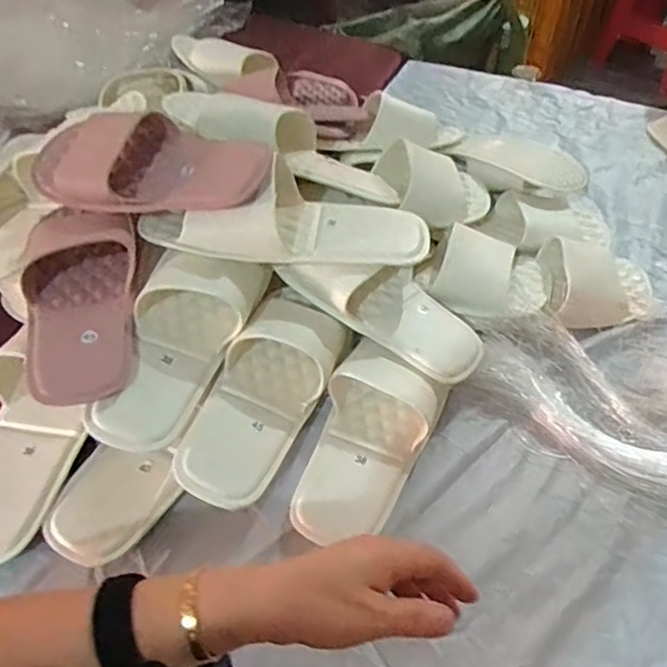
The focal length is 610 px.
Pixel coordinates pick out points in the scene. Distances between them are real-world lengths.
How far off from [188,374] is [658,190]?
641mm

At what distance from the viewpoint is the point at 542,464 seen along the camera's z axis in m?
0.534

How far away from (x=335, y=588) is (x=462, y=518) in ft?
0.627

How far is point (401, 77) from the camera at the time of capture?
0.973 meters

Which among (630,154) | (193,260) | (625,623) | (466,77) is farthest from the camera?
(466,77)

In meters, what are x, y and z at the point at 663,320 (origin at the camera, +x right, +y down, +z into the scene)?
(0.352, -0.014, 0.619)

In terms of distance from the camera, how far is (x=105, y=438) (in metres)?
0.499

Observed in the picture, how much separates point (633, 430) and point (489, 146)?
0.417 metres

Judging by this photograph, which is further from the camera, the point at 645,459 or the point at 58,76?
the point at 58,76

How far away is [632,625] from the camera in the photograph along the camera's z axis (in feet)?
1.446

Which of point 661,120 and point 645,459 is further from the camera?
point 661,120

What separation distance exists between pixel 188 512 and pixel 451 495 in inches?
8.86

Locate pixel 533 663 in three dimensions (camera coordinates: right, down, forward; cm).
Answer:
(14.7, 24.3, 43.2)

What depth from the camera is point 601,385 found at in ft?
1.881

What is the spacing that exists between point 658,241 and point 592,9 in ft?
5.929

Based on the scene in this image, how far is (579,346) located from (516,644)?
29.3 centimetres

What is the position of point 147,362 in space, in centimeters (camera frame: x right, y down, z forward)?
(-15.7, 2.5, 53.6)

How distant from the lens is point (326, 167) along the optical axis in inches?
26.74

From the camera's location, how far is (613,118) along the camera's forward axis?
2.875ft

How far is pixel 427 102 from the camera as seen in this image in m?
0.925

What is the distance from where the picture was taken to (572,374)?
0.582m

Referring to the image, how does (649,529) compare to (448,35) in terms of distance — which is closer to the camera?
(649,529)

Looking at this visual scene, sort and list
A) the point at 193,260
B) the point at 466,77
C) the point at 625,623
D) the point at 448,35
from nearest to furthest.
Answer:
1. the point at 625,623
2. the point at 193,260
3. the point at 466,77
4. the point at 448,35
